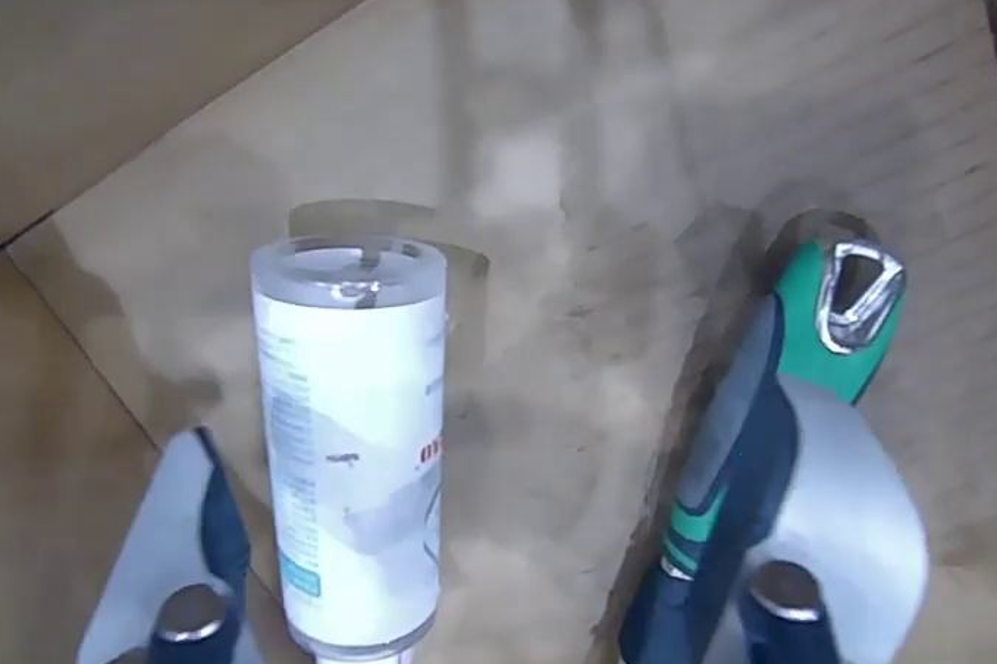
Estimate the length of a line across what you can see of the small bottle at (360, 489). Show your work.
Real size ≈ 3.7 cm
Opposite edges: (272, 489), (439, 489)
Size in pixels = 439 − 272 = 167 px
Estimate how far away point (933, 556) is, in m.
0.196
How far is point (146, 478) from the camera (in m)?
0.187
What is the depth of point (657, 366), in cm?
17.7
